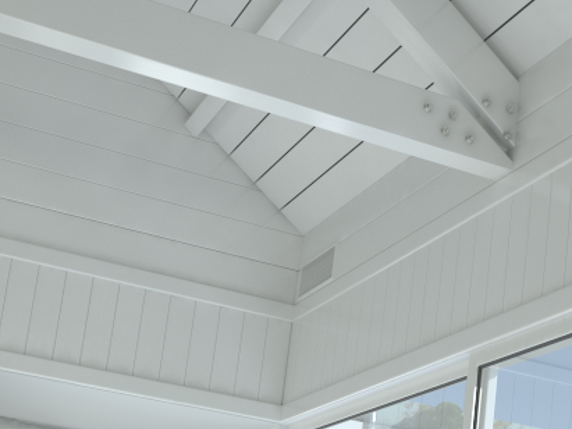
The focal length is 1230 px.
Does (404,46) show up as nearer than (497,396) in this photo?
No

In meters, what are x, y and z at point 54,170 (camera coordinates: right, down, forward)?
(-1.17, -0.21, 6.47)

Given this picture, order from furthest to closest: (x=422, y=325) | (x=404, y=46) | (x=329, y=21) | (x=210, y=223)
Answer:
1. (x=210, y=223)
2. (x=329, y=21)
3. (x=422, y=325)
4. (x=404, y=46)

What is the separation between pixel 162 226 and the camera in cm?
659

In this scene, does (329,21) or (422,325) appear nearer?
(422,325)

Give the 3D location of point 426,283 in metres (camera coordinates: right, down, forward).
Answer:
(0.59, 0.29, 5.17)

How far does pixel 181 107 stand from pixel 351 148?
49.0 inches

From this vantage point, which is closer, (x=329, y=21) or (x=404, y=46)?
(x=404, y=46)

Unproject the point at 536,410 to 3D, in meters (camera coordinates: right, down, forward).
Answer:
(0.86, 0.66, 4.13)

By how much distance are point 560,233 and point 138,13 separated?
1.60m

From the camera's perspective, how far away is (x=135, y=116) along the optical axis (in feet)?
22.0

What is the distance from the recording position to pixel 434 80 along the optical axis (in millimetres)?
4803

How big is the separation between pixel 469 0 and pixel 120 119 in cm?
248

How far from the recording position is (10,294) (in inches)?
244

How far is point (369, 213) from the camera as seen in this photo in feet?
19.6

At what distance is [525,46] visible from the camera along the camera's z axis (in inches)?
185

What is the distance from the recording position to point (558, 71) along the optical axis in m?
4.54

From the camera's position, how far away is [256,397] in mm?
6500

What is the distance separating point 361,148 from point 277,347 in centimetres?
131

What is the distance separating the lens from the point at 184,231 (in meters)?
6.62

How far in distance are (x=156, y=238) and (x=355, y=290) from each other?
3.97 ft

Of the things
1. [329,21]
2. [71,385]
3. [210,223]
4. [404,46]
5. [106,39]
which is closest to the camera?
[106,39]

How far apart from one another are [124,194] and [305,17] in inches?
61.4
